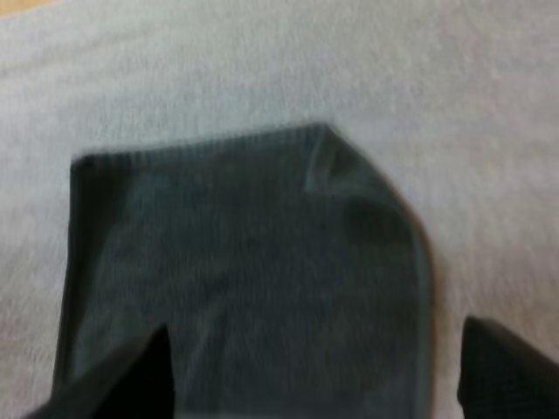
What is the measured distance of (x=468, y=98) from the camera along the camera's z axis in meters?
0.382

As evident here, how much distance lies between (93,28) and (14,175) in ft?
0.554

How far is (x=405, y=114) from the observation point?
396 millimetres

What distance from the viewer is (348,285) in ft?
1.223

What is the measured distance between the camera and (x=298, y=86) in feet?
1.434

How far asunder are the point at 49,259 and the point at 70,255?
0.079 ft

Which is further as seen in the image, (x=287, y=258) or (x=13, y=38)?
(x=13, y=38)

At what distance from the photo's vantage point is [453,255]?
35.5 cm

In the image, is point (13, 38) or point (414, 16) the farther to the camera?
point (13, 38)

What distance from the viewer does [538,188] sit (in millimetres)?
348

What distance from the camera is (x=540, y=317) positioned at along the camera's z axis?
1.069ft

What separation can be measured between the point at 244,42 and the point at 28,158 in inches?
9.61

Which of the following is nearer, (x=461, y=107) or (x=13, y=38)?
(x=461, y=107)

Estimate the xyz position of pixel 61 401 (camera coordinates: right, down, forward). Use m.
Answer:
(-0.032, 0.026, 0.075)

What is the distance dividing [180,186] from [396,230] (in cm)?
18.8

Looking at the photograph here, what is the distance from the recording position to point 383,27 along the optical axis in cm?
42.5

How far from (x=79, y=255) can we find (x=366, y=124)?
0.271 metres

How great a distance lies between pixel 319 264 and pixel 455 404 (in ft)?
0.417

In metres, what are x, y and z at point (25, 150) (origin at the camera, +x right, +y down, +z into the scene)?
(-0.258, -0.067, 0.532)

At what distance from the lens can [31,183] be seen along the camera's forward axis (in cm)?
51.6

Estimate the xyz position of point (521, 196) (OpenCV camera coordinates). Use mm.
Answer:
(154, -14, 350)
